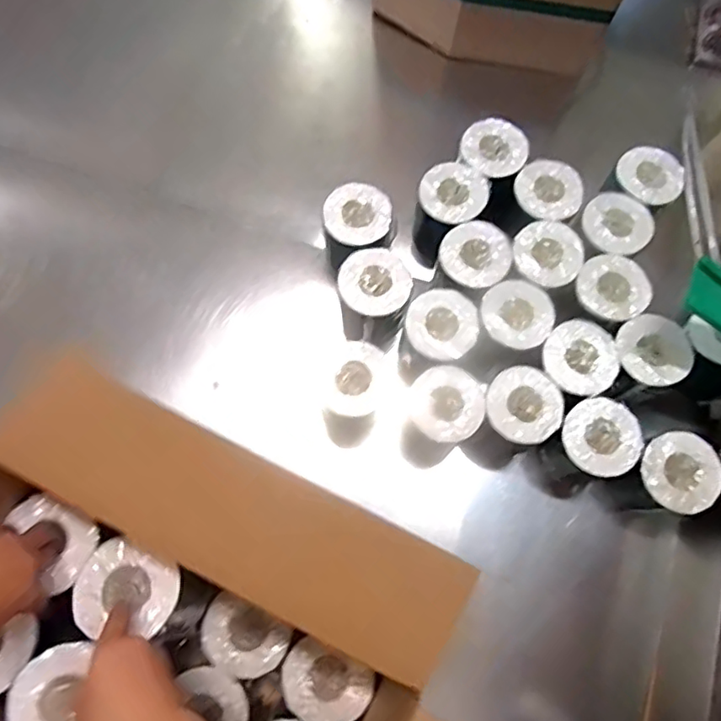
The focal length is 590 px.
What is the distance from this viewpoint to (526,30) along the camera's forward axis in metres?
0.941

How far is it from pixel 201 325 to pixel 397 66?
0.557 metres

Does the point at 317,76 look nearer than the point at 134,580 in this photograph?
No

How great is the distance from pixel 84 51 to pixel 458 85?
0.814 m

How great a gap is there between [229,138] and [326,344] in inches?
17.39

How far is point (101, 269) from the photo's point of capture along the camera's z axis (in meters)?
0.871

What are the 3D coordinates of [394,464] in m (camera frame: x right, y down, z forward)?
(0.049, 0.149, 0.852)

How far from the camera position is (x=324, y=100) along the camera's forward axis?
3.423 feet

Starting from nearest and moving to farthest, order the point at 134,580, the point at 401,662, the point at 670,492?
the point at 401,662 → the point at 134,580 → the point at 670,492

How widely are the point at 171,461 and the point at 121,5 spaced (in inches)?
43.93

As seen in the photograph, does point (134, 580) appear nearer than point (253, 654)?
Yes

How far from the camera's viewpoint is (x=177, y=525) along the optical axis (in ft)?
2.335

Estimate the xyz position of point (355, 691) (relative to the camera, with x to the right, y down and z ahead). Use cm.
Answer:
(-0.5, 33.9, 60.9)

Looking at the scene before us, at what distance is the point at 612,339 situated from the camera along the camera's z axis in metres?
0.737

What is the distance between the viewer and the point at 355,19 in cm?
103.3

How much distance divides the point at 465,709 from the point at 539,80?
954 millimetres

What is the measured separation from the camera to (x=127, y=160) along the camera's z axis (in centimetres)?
100.2

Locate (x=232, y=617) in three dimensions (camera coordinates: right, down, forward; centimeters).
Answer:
(-13.8, 27.9, 64.4)

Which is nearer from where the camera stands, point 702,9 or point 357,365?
point 357,365

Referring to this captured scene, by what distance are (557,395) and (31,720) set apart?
61.1cm

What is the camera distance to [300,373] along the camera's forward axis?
853 mm

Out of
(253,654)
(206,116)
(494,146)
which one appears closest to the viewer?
(253,654)

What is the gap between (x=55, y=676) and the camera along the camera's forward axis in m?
0.500
